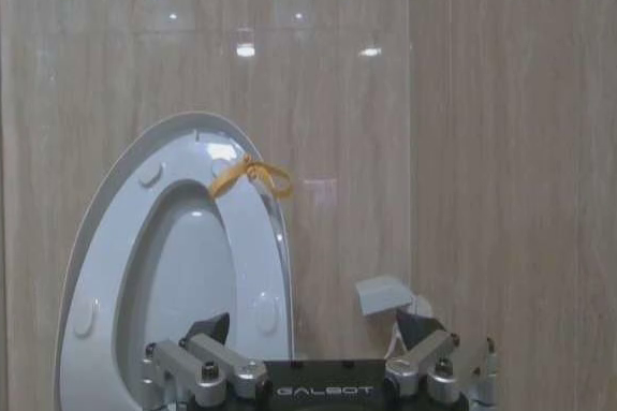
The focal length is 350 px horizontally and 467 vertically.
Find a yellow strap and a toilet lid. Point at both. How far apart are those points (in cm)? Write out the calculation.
Yellow strap: pixel (261, 171), depth ≈ 61.4 cm
Toilet lid: pixel (167, 257), depth ≈ 63.3 cm
Offset in the image plane ≈ 20.8 cm
Depth offset = 63.3 − 61.4 = 1.9 cm
Total distance = √(offset in the image plane² + depth offset²) = √(20.8² + 1.9²) = 20.9 cm
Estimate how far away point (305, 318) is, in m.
0.886
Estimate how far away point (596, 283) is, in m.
0.326
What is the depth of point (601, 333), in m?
0.320
